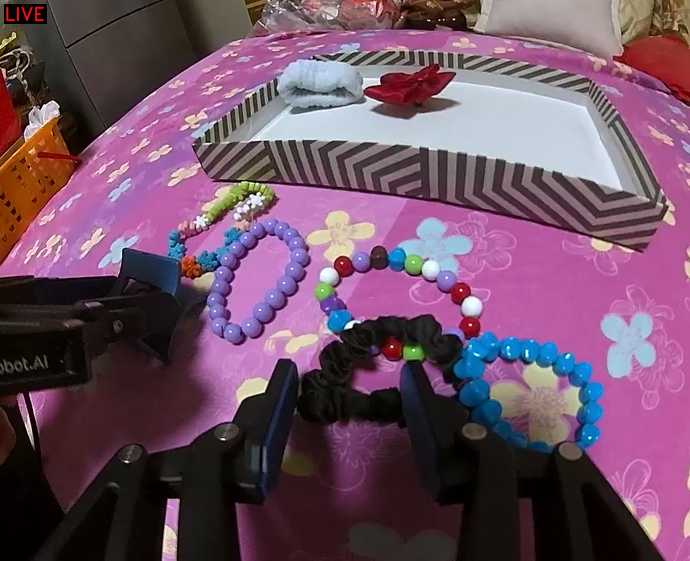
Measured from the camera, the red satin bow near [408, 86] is 259 mm away.
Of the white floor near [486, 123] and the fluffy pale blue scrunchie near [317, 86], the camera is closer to the white floor.
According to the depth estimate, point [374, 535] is 92 mm from the camera.
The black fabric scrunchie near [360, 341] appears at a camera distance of 129 mm.
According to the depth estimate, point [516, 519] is 44 mm from the camera.
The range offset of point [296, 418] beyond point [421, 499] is 28 mm.
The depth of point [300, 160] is 200 mm.
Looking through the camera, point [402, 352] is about 131 mm away.
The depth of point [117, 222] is 261 mm.
